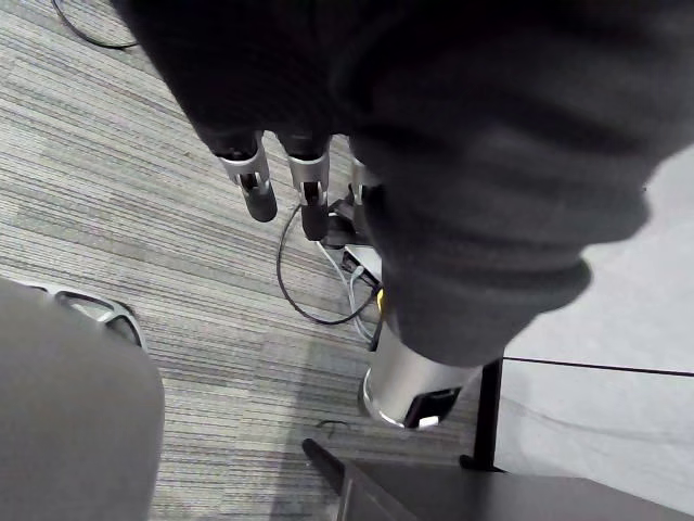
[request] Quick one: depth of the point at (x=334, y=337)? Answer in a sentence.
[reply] The distance from the camera to the point at (x=334, y=337) comes out to 665 mm.
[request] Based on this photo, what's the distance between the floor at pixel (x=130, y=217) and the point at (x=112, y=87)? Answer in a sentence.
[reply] The floor at pixel (x=130, y=217) and the point at (x=112, y=87) sit about 232 mm from each other.
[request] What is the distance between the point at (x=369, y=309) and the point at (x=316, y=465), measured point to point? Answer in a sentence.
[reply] The 3D distance between the point at (x=369, y=309) and the point at (x=316, y=465) comes to 303 mm.
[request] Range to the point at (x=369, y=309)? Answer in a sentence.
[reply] The range from the camera to the point at (x=369, y=309) is 701 mm.
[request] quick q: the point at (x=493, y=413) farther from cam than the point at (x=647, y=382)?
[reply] yes
